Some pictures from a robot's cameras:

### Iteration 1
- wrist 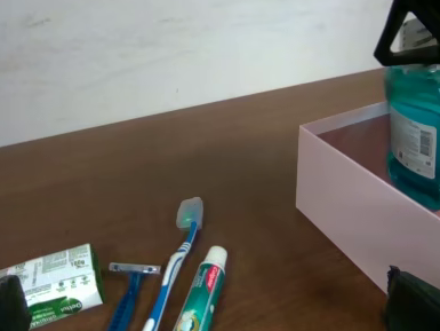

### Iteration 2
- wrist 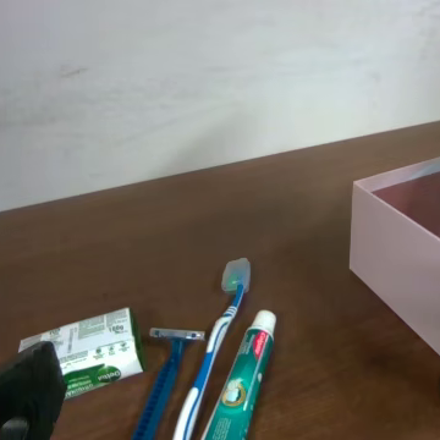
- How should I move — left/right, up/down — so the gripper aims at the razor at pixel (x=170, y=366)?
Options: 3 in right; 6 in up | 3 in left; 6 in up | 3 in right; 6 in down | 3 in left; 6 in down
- 3 in left; 6 in down
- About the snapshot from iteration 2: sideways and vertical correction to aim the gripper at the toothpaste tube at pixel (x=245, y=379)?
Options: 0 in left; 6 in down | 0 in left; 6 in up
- 0 in left; 6 in down
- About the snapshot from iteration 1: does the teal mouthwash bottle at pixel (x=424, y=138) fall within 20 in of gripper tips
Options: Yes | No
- Yes
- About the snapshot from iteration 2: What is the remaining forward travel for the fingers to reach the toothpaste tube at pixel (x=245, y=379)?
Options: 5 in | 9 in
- 5 in
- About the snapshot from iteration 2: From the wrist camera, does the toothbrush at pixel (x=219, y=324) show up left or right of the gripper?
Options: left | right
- left
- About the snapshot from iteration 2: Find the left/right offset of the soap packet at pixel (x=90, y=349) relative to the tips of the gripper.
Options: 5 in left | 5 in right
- 5 in left
